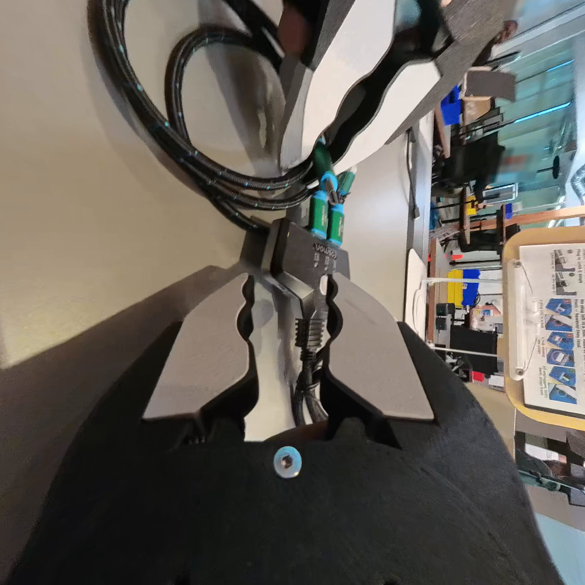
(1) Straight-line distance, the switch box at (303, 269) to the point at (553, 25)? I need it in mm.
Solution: 8378
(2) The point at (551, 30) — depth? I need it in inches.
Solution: 185.1
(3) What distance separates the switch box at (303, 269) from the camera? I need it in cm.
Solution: 15.7
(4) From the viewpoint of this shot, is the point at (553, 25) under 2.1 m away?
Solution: no
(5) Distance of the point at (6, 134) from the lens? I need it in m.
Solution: 0.082
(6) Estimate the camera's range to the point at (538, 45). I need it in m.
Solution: 4.828
